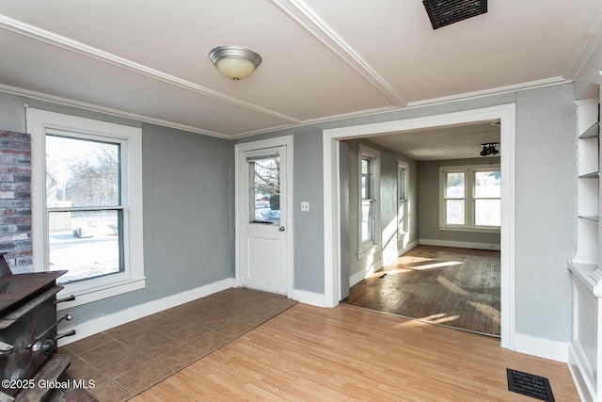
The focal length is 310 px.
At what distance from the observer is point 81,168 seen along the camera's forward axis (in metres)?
3.04

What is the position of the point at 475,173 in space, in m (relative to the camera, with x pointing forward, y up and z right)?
(7.66, 0.68, 4.36)

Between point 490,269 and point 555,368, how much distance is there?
3.37 meters

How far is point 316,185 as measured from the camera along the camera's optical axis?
3.80m

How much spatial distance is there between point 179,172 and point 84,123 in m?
1.13

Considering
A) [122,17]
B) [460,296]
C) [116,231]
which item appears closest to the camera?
[122,17]

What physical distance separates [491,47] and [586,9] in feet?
1.49

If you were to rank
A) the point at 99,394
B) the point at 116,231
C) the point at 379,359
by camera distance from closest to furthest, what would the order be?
the point at 99,394 → the point at 379,359 → the point at 116,231

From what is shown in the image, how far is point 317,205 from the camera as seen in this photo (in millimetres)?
3799

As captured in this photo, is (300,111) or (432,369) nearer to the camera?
(432,369)

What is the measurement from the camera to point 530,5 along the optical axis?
1491 mm

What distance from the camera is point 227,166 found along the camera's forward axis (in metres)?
4.55

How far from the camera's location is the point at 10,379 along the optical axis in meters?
1.65

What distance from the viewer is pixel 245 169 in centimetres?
447

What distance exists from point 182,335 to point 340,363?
1.57 m

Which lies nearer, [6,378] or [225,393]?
[6,378]

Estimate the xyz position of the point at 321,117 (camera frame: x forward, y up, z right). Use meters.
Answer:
(3.58, 0.98, 0.24)

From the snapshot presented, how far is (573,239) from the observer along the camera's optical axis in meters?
2.45

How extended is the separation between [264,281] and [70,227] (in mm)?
2353

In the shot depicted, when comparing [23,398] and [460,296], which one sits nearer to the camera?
[23,398]

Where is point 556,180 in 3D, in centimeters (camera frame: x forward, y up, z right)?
(250, 17, 208)

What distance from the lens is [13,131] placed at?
254 centimetres

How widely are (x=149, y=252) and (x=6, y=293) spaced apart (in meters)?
1.71
